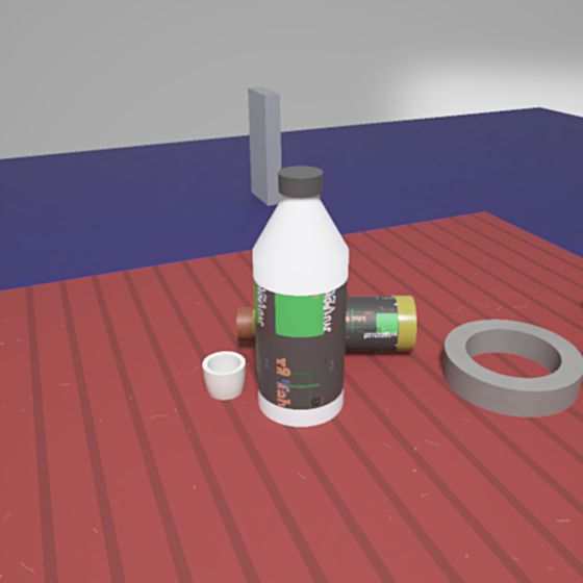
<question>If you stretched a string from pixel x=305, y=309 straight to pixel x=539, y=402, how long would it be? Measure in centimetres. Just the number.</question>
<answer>19.7</answer>
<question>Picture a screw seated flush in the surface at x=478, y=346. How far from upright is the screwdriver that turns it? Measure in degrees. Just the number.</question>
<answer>90</answer>
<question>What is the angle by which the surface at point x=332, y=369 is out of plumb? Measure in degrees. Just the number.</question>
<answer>0</answer>
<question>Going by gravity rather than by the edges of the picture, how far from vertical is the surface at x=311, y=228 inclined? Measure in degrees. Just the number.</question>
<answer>30</answer>
